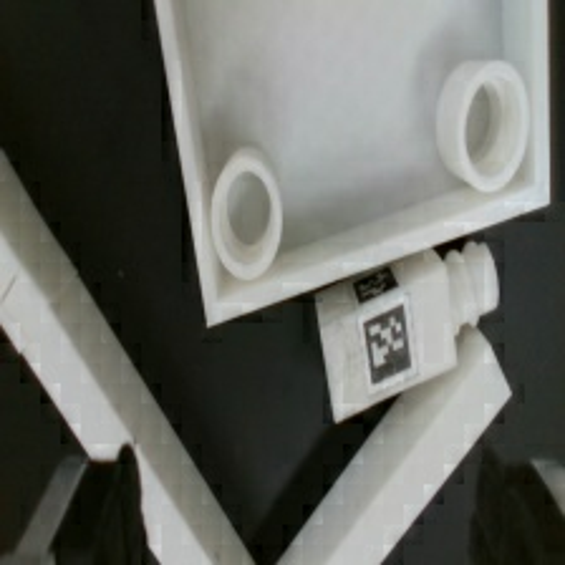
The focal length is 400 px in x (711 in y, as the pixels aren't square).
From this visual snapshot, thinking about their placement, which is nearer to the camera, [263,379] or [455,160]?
[455,160]

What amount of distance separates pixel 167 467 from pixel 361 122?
14.4 centimetres

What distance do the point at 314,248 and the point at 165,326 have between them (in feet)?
0.28

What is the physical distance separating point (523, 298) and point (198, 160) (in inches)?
7.17

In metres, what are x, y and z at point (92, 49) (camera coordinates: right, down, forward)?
(-0.095, -0.063, 0.196)

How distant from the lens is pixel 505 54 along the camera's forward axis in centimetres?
19.9

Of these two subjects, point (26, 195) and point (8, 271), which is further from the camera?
point (26, 195)

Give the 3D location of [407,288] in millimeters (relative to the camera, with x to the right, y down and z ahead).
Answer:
(58, 3, 193)

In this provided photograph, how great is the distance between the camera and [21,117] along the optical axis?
0.20m

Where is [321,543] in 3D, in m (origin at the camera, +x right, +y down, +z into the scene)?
(0.020, 0.084, 0.225)

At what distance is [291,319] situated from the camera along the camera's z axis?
0.728ft

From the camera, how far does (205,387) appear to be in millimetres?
227

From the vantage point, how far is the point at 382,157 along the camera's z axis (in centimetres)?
20.6

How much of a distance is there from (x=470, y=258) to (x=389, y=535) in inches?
3.64

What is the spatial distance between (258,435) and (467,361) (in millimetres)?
116

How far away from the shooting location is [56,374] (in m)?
0.19

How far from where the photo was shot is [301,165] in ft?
0.67

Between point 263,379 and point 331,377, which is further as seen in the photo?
point 263,379

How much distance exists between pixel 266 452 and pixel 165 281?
81mm

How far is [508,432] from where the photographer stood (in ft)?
0.78

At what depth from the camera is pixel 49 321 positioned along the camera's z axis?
7.37 inches
